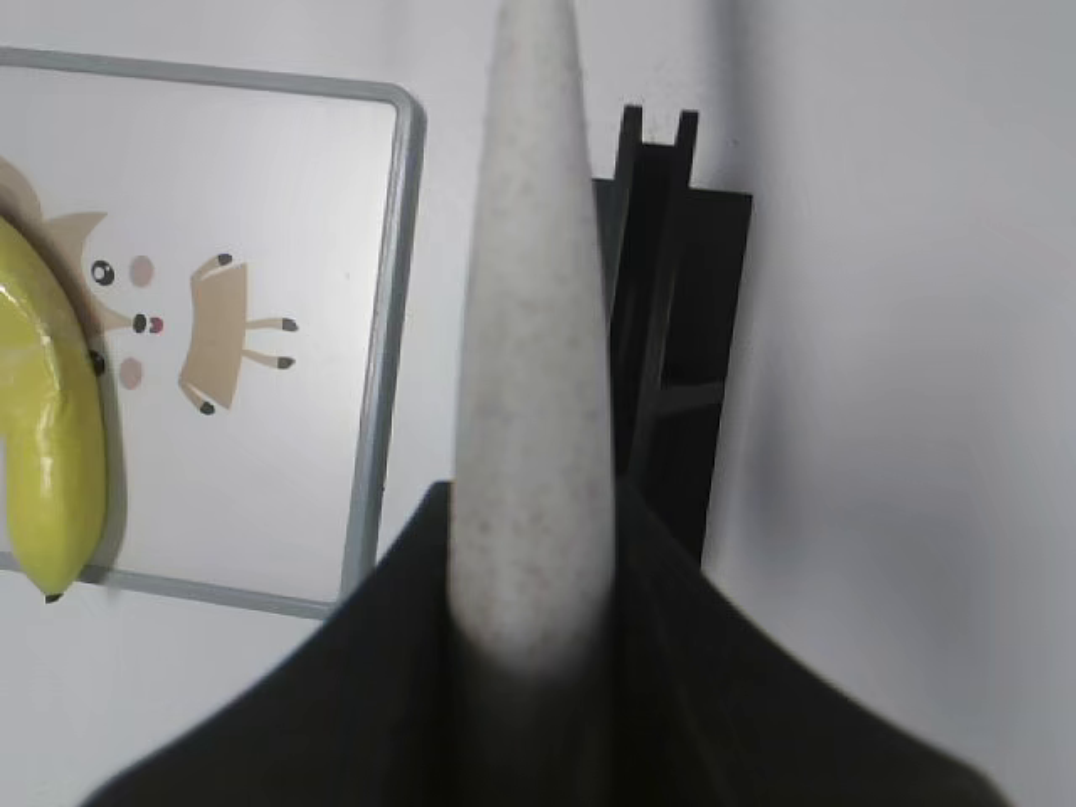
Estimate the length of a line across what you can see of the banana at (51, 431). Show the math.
Actual size ~ 13.6 cm
Edge pixels: (38, 255), (64, 588)
Size in the image = sqrt((64 - 38)**2 + (588 - 255)**2) = 334 px
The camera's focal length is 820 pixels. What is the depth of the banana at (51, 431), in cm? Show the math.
Distance from the camera = focal length * actual size / size in the image = 820 * 13.6 / 334 = 33.4 cm
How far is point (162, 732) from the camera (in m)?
0.364
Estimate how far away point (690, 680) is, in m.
0.071
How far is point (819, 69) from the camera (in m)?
0.314
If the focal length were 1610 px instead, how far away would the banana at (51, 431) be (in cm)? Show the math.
Distance from the camera = focal length * actual size / size in the image = 1610 * 13.6 / 334 = 65.6 cm
